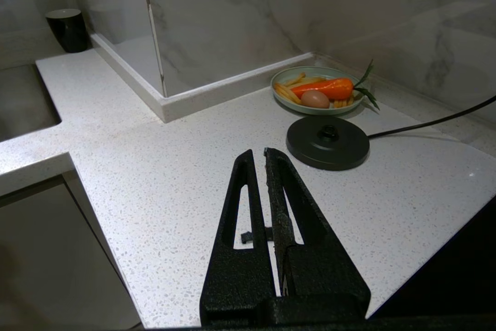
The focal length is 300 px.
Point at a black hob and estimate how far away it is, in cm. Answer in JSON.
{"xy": [474, 278], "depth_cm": 33.0}
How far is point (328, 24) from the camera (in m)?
0.694
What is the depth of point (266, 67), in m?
0.680
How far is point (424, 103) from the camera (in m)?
0.579
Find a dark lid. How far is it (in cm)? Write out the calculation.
Pixel: (327, 143)
Opposite edges: (287, 136), (368, 149)
Size in the image = sqrt((368 - 287)**2 + (149 - 136)**2) = 82 px
Physical size ~ 13.8 cm
Distance from the camera = focal length * physical size / size in the image = 300 * 13.8 / 82 = 50.5 cm
